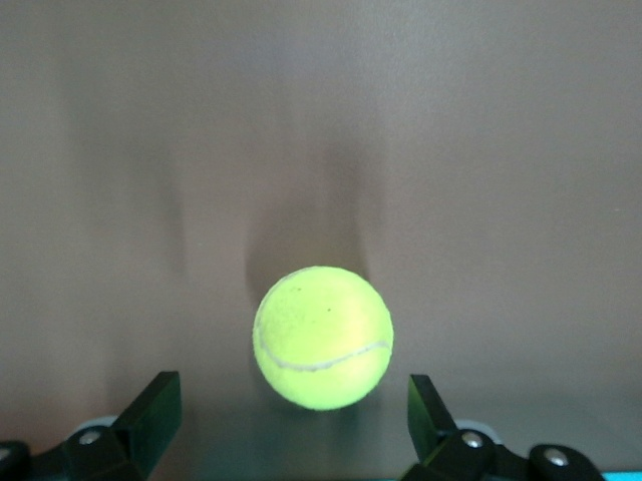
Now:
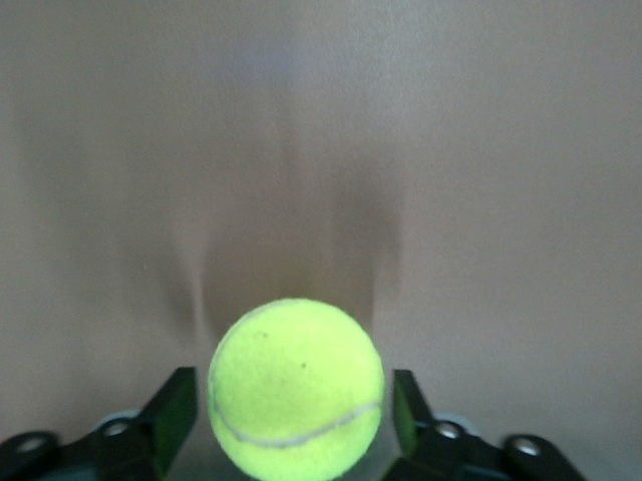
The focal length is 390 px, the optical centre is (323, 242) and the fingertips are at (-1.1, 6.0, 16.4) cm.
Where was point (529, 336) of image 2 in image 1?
[520, 302]
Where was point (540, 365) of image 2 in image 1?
[531, 327]
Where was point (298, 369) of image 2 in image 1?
[325, 312]
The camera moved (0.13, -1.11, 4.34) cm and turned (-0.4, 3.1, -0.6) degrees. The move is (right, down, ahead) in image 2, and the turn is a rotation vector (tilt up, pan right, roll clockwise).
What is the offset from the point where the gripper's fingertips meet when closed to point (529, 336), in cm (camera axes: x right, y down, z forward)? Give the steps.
Match in image 1: (520, 302)
Lens distortion: small
Corrected for the turn = (520, 302) rotated by (0.4, -3.1, 0.6) degrees = (493, 300)
Disparity in x = 493 - 529 = -36 px
Pixels from centre = 493 - 323 = 170 px
Depth = (focal length × move right - pixels from centre × move ahead) / disparity = (390 × 0.13 - 170 × 4.34) / (-36) = (50.7 - 737.8) / (-36) = -687.1 / (-36) = 19.1 cm
Right of the camera = (x - centre x) × depth / focal length = (529 - 323) × 19.1 / 390 = 10.1 cm
Down from the camera = (y - centre y) × depth / focal length = (336 - 242) × 19.1 / 390 = 4.6 cm
From the fingertips = (right, down, depth) - fingertips = (10.1, 4.6, 19.1) - (-1.1, 6.0, 16.4) = (11.2, -1.4, 2.7) cm
Between the fingers? no
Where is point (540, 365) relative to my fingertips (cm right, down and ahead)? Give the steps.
Match in image 1: (531, 327)
Lens distortion: small
Corrected for the turn = (531, 327) rotated by (0.4, -3.1, 0.6) degrees = (503, 324)
Disparity in y = 324 - 365 = -41 px
Pixels from centre = 324 - 242 = 82 px
Depth = (focal length × move down - pixels from centre × move ahead) / disparity = (390 × (-1.11) - 82 × 4.34) / (-41) = (-432.9 - 355.88) / (-41) = -788.78 / (-41) = 19.2 cm
Right of the camera ≈ 10.8 cm
Down from the camera ≈ 6.2 cm
From the fingertips = (right, down, depth) - fingertips = (10.8, 6.2, 19.2) - (-1.1, 6.0, 16.4) = (11.9, 0.2, 2.8) cm
Between the fingers? no
